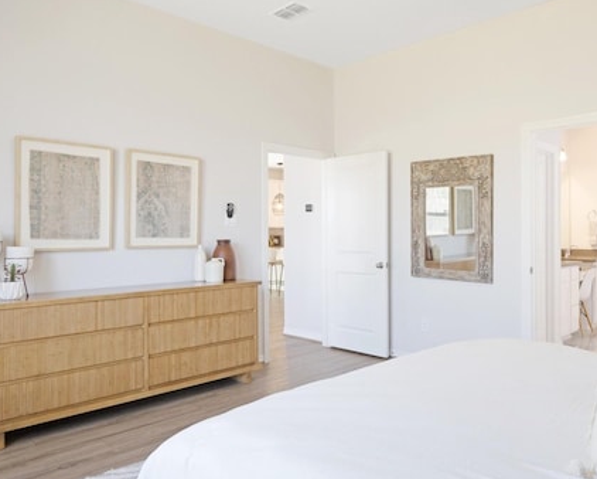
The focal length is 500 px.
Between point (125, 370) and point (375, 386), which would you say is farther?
point (125, 370)

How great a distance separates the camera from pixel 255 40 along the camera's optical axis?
4.71m

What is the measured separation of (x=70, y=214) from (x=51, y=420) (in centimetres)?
139

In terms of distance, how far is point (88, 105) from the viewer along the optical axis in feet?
12.5

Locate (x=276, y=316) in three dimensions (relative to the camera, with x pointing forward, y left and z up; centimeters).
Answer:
(743, 31, -115)

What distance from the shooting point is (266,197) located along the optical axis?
4.92 m

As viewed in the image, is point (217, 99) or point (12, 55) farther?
point (217, 99)

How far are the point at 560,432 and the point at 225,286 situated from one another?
9.83 feet

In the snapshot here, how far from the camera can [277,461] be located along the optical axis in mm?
1259

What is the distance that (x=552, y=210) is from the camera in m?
4.54

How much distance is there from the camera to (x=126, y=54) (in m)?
3.99

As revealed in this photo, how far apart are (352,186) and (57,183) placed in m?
2.74

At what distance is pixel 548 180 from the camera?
14.8 feet

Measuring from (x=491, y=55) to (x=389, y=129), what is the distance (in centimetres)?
119

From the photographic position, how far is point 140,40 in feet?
13.3

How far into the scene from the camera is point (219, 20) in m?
4.30

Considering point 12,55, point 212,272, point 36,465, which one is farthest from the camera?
point 212,272

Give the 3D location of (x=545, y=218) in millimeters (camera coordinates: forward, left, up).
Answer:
(4302, -2234, 187)

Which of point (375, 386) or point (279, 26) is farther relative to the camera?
point (279, 26)

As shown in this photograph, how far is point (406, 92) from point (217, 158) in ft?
6.34

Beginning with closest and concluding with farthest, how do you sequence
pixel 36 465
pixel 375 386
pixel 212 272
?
1. pixel 375 386
2. pixel 36 465
3. pixel 212 272

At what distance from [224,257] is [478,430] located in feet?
10.4

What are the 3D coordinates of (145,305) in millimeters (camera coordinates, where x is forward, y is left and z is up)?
(3588, 1066, -462)
